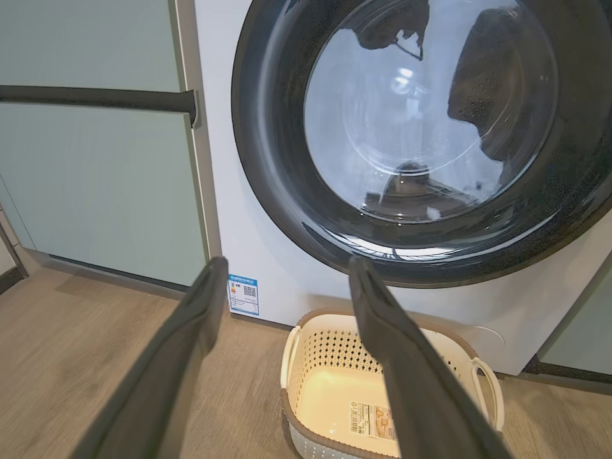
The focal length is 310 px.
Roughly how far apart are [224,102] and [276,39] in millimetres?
119

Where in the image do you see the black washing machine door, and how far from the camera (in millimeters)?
(278, 160), 453 millimeters

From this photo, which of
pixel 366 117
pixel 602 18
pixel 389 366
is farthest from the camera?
pixel 366 117

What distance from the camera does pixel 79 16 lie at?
1.337 feet

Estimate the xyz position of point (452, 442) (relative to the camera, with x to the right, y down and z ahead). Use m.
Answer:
(0.025, 0.037, 0.054)

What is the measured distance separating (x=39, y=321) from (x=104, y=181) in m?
0.453

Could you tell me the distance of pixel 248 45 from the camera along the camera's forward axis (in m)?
0.364

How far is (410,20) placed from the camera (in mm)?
351

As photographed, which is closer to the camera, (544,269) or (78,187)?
(544,269)

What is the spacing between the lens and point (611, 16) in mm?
283

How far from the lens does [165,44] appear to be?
40.4 centimetres

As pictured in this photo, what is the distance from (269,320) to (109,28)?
0.604 metres

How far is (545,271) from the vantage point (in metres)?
0.468

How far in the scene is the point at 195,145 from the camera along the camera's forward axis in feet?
1.628

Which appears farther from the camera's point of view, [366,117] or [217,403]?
[217,403]

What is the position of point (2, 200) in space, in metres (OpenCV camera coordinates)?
(-0.767, -0.073, 0.719)

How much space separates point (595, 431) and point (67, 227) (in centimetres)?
116.4

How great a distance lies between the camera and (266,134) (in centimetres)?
42.9
